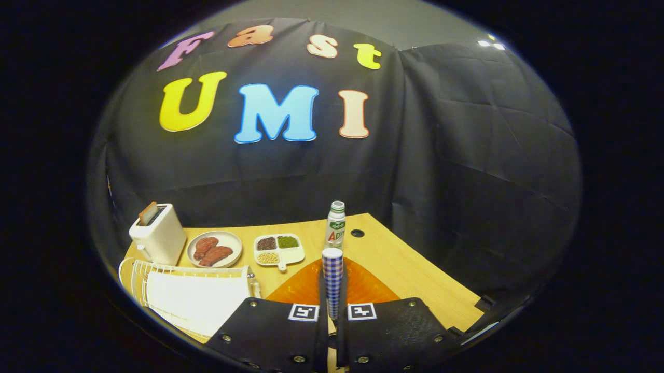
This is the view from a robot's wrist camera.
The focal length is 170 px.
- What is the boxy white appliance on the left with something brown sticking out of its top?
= A toaster
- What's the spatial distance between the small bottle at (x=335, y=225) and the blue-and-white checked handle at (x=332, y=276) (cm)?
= 33.6
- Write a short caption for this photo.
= A gripper works at a wooden table set with food and kitchen items, in front of a dark cloth with colourful letters.
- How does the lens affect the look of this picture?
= It gives a curved, fisheye view with black around the edges.
